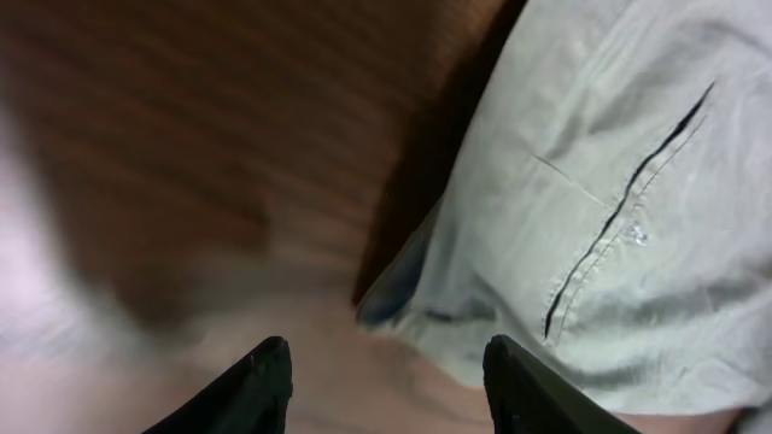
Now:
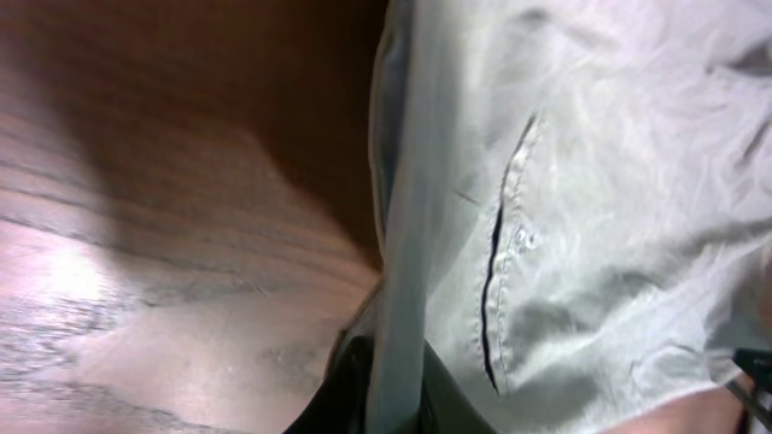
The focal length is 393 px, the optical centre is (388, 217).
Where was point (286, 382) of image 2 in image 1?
[378, 381]
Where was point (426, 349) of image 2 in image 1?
on the gripper
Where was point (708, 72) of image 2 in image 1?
out of view
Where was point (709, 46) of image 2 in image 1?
out of view
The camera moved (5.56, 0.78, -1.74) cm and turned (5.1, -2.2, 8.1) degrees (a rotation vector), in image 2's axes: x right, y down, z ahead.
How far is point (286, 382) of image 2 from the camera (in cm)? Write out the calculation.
Match in image 1: (378, 381)
Lens distortion: small
Corrected for the turn = (378, 381) rotated by (-5.1, 2.2, -8.1) degrees = (420, 423)
Shift in x = 420 − 286 = 134 px
Pixels from centre = 420 − 388 = 32 px
Depth = (focal length × move right − pixels from centre × move ahead) ÷ shift = (393 × 5.56 − 32 × (-1.74)) ÷ 134 = (2185.08 − (-55.68)) ÷ 134 = 2240.76 ÷ 134 = 16.7 cm
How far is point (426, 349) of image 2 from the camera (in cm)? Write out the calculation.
Match in image 1: it moves with the camera, so can't triangulate
Depth by eye ≈ 8.3 cm
